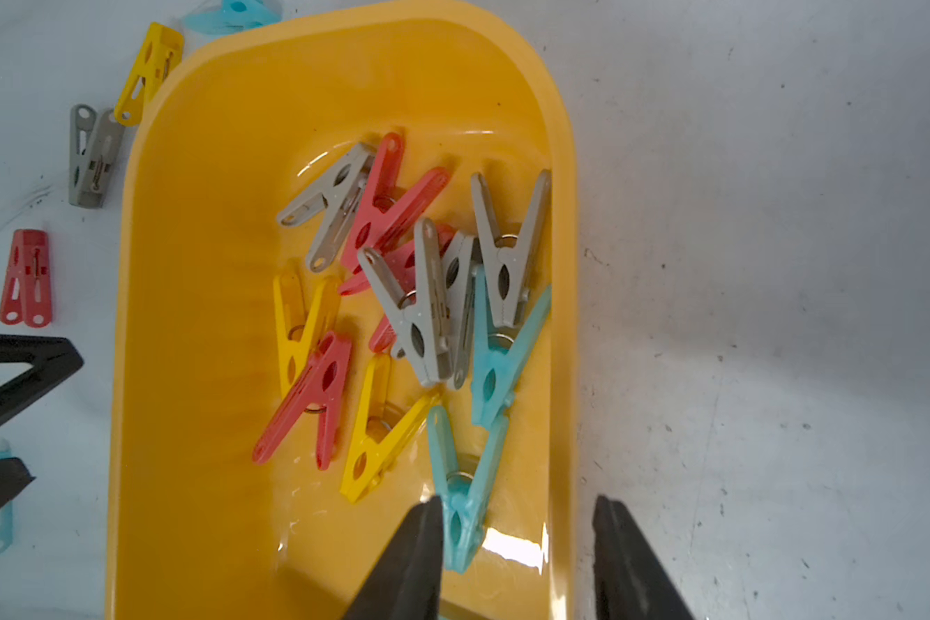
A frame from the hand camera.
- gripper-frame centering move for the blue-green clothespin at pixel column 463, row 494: Left 2.3 cm / down 6.5 cm
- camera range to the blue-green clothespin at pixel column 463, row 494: 17.7 cm
